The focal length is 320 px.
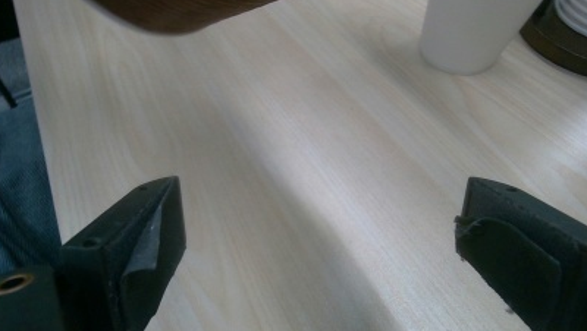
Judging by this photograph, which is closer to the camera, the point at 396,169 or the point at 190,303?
the point at 190,303

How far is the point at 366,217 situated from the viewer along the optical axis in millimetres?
168

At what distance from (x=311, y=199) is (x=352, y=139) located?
0.157 ft

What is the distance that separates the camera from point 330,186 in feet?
0.584

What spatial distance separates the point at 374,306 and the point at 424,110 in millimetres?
126

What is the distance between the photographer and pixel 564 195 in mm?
170

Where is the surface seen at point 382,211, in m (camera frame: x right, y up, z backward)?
(0.047, -0.024, -0.169)

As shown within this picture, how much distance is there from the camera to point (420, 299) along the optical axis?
145 mm

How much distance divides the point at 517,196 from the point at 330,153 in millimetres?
120

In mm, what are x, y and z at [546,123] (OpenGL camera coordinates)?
(155, 26, -195)

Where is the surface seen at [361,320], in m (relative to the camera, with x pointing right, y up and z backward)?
(0.030, -0.069, -0.141)

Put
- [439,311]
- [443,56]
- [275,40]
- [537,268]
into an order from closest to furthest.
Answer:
1. [537,268]
2. [439,311]
3. [443,56]
4. [275,40]

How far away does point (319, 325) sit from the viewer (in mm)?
141

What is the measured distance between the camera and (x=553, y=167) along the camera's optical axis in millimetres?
179

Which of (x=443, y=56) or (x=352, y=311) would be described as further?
(x=443, y=56)

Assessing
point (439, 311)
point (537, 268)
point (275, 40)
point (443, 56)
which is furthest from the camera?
point (275, 40)

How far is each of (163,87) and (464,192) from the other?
204mm

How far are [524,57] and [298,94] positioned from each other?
0.163m

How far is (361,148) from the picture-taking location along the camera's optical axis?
19.1 cm

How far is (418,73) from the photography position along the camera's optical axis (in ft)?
0.731

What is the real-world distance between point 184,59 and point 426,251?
0.210m

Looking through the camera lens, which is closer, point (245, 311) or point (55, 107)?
point (245, 311)

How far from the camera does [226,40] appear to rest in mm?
250
